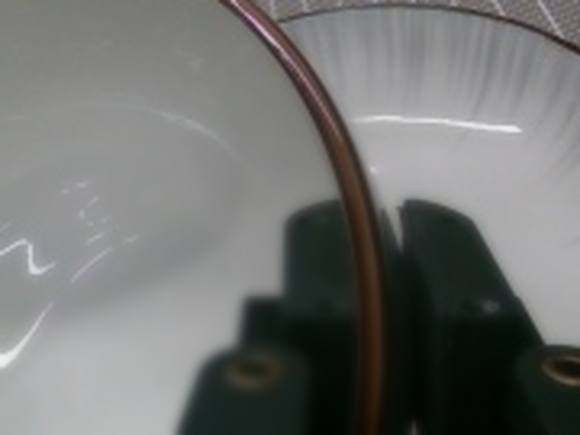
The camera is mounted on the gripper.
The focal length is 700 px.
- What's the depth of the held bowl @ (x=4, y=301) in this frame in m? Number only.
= 0.181
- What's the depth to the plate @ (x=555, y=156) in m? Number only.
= 0.177
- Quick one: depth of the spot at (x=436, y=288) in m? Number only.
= 0.081
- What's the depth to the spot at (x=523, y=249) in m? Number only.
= 0.173
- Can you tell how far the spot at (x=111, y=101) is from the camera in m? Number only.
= 0.166
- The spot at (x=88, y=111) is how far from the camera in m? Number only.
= 0.168
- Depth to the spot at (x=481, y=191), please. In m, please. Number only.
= 0.186
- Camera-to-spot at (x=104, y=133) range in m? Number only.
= 0.169
